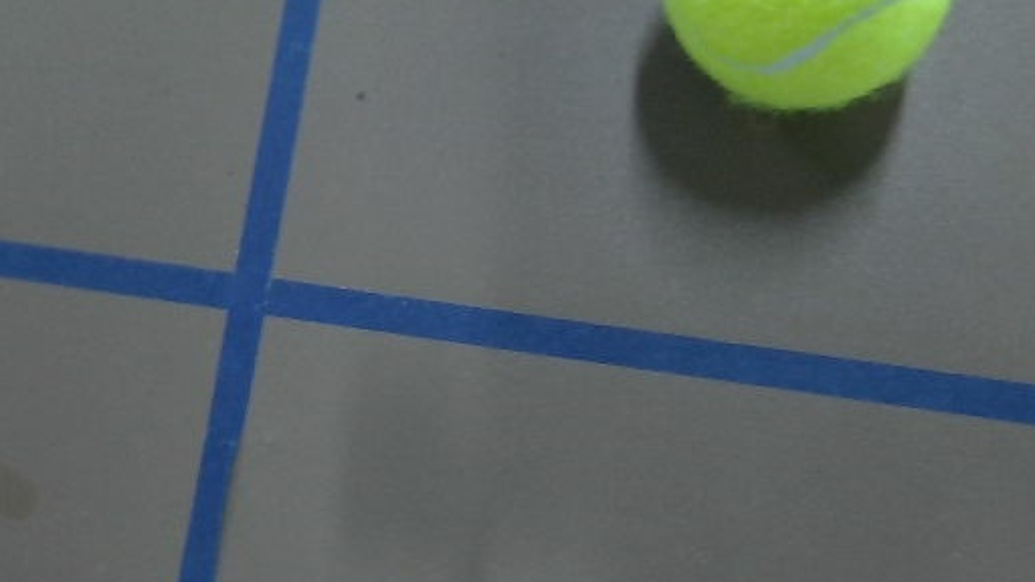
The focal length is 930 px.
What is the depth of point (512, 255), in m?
0.246
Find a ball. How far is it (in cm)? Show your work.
Location: (801, 19)
Edge pixels: (670, 20), (943, 20)
Apparent span = 943 - 670 = 273 px
Physical span ≈ 5.9 cm
Distance = focal length × physical span / apparent span = 930 × 5.9 / 273 = 20.1 cm
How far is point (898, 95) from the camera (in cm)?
24.2
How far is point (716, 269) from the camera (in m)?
0.242
